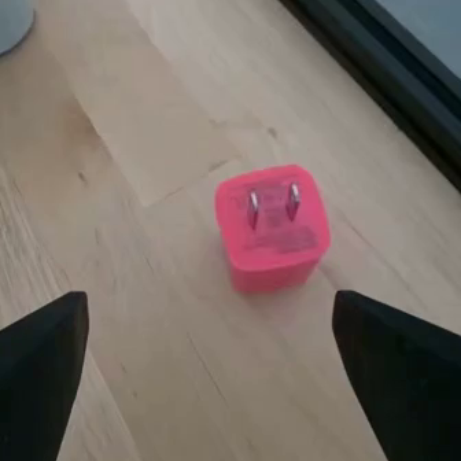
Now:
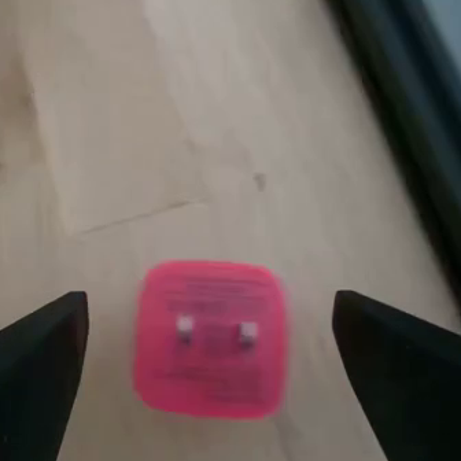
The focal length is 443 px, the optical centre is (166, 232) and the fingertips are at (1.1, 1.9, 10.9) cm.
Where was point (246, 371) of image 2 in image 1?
[298, 228]
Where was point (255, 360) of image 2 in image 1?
[303, 218]
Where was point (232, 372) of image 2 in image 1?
[289, 232]
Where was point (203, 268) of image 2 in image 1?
[252, 177]
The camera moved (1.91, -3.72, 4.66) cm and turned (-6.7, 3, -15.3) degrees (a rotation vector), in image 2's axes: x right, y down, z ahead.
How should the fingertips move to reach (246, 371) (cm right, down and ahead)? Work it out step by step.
Same point in image 1: (298, 228)
Lens distortion: small
Without the rotation = (298, 228) rotated by (6.7, -3, 15.3) degrees = (277, 209)
Shift in y = 209 - 371 = -162 px
Pixels from centre = 209 - 232 = -23 px
Depth = (focal length × move down - pixels from centre × move ahead) / shift = (443 × (-3.72) - (-23) × 4.66) / (-162) = (-1647.96 - (-107.18)) / (-162) = -1540.78 / (-162) = 9.5 cm
Right of the camera = (x - centre x) × depth / focal length = (246 - 166) × 9.5 / 443 = 1.7 cm
Down from the camera = (y - centre y) × depth / focal length = (371 - 232) × 9.5 / 443 = 3.0 cm
Offset = (right, down, depth) - fingertips = (1.7, 3.0, 9.5) - (1.1, 1.9, 10.9) = (0.6, 1.1, -1.4) cm
Between the fingers? yes
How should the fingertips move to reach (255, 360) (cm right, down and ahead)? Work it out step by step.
Same point in image 1: (303, 218)
Lens distortion: small
Without the rotation = (303, 218) rotated by (6.7, -3, 15.3) degrees = (285, 200)
Shift in y = 200 - 360 = -160 px
Pixels from centre = 200 - 232 = -32 px
Depth = (focal length × move down - pixels from centre × move ahead) / shift = (443 × (-3.72) - (-32) × 4.66) / (-160) = (-1647.96 - (-149.12)) / (-160) = -1498.84 / (-160) = 9.4 cm
Right of the camera = (x - centre x) × depth / focal length = (255 - 166) × 9.4 / 443 = 1.9 cm
Down from the camera = (y - centre y) × depth / focal length = (360 - 232) × 9.4 / 443 = 2.7 cm
Offset = (right, down, depth) - fingertips = (1.9, 2.7, 9.4) - (1.1, 1.9, 10.9) = (0.8, 0.8, -1.5) cm
Between the fingers? yes
